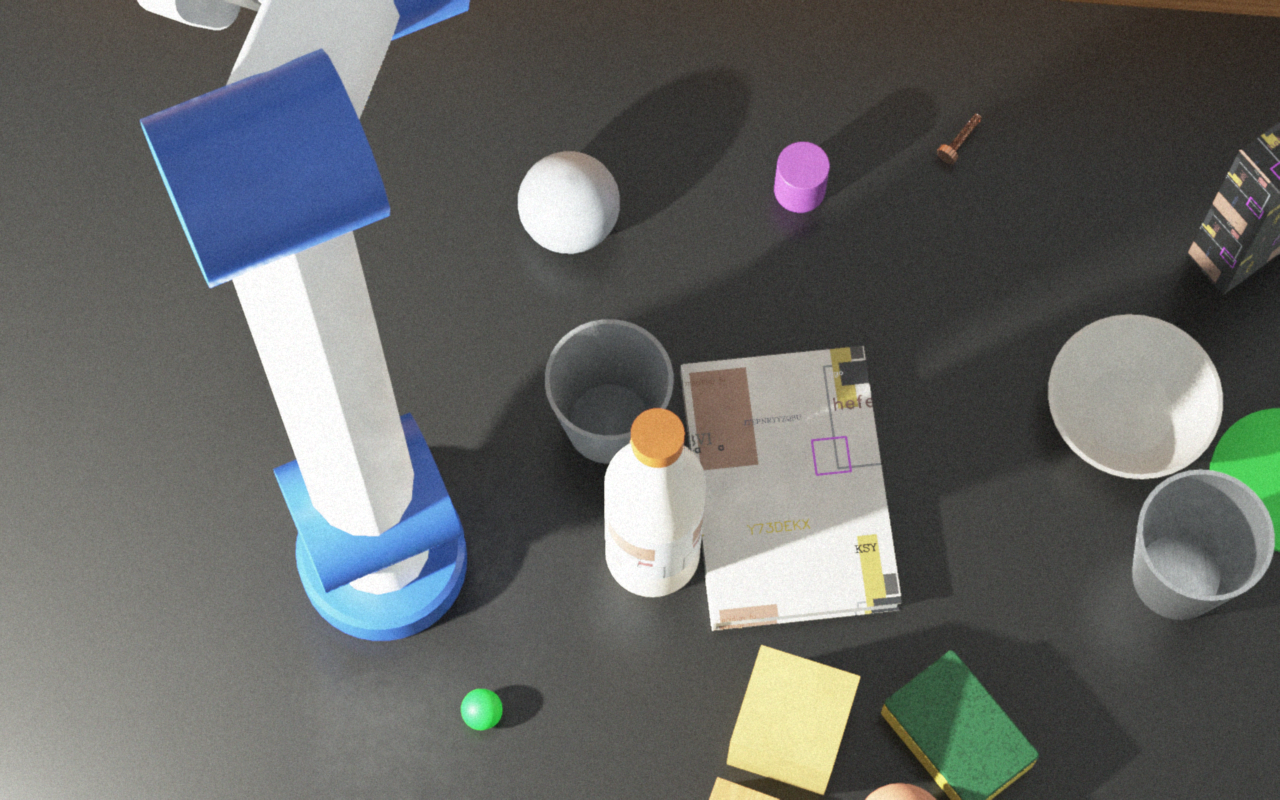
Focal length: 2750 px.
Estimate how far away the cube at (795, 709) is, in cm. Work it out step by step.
Physical size ≈ 7.8 cm
Edge pixels: (774, 778), (810, 661)
Size in the image = √((810 - 774)² + (778 - 661)²) = 122 px
Distance from the camera = focal length × physical size / size in the image = 2750 × 7.8 / 122 = 175.8 cm
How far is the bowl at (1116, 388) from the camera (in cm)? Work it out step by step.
Physical size ≈ 11.0 cm
Edge pixels: (1054, 364), (1216, 428)
Size in the image = √((1216 - 1054)² + (428 - 364)²) = 174 px
Distance from the camera = focal length × physical size / size in the image = 2750 × 11.0 / 174 = 173.9 cm
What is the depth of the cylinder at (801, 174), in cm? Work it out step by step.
Physical size ≈ 4.7 cm
Edge pixels: (795, 211), (807, 142)
Size in the image = √((807 - 795)² + (211 - 142)²) = 70 px
Distance from the camera = focal length × physical size / size in the image = 2750 × 4.7 / 70 = 184.6 cm
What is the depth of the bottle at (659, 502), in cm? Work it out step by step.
Physical size ≈ 5.8 cm
Edge pixels: (605, 502), (704, 502)
Size in the image = 704 - 605 = 99 px
Distance from the camera = focal length × physical size / size in the image = 2750 × 5.8 / 99 = 161.1 cm
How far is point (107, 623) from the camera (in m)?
1.739
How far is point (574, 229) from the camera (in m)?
1.776
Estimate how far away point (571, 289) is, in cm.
181.8
